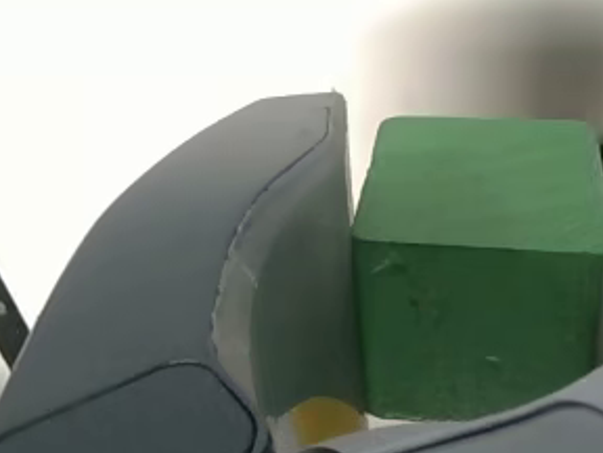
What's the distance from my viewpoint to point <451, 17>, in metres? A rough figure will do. 0.24 metres
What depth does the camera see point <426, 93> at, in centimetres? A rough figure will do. 26 centimetres
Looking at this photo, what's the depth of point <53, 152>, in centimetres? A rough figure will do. 29 centimetres
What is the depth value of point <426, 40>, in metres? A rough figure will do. 0.25 metres
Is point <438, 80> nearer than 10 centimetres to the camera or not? No
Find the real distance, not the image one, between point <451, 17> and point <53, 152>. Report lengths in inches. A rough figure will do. 6 inches
